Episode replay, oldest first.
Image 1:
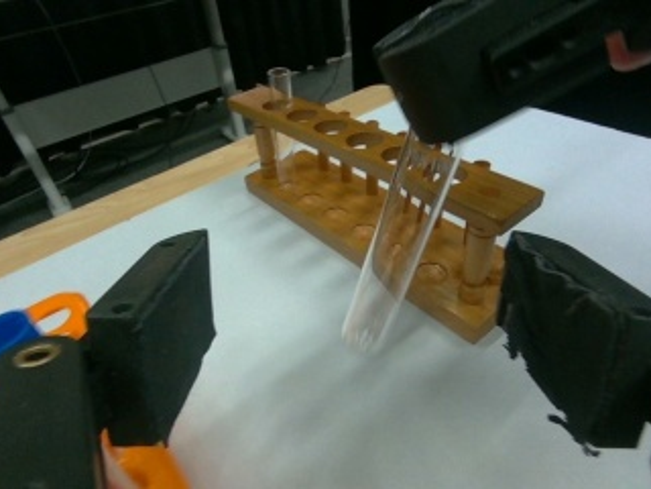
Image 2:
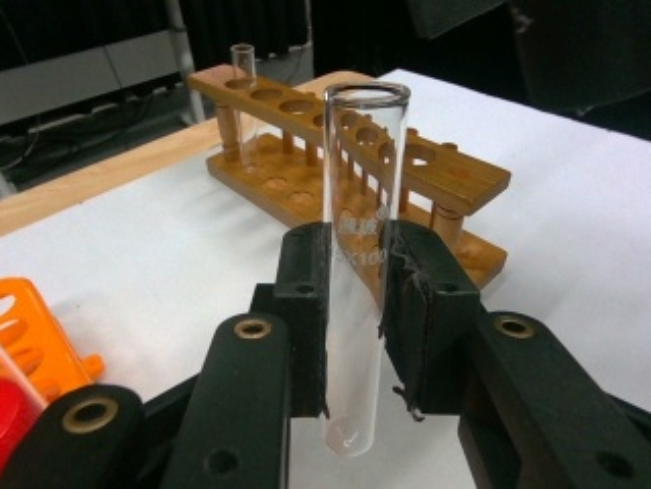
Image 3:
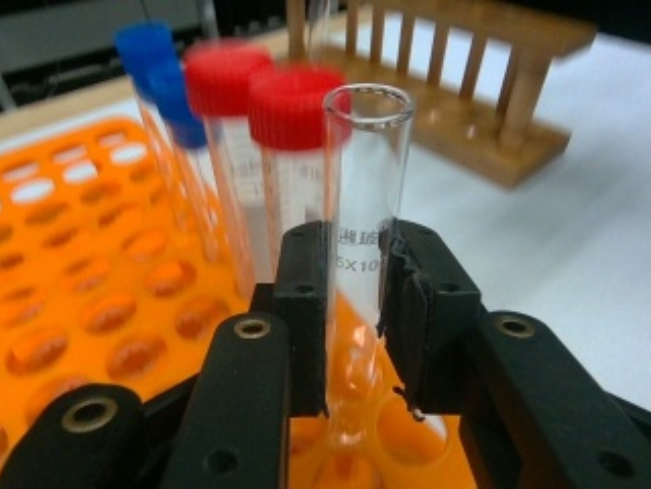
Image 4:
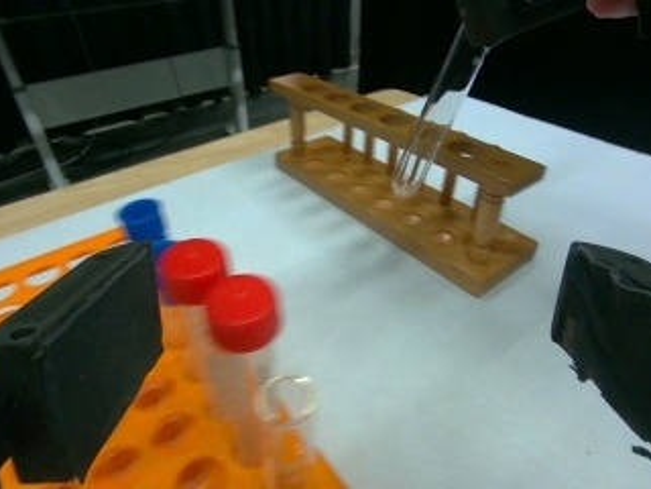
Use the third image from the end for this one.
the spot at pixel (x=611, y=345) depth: 23.7 centimetres.
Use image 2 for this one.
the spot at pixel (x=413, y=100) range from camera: 48.1 centimetres.
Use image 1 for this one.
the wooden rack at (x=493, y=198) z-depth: 21.0 centimetres.
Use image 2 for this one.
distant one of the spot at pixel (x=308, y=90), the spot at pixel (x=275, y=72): The spot at pixel (x=275, y=72).
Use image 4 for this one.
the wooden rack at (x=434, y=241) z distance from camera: 31.7 centimetres.
